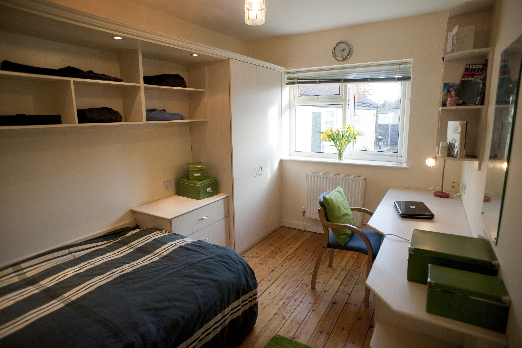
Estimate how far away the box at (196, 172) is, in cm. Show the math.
Edges: (187, 171), (205, 171)
Physical span: about 19.2 cm
Span in pixels = 205 - 187 = 18 px
Focal length: about 290 px
Distance = focal length * physical span / span in pixels = 290 * 19.2 / 18 = 309.3 cm
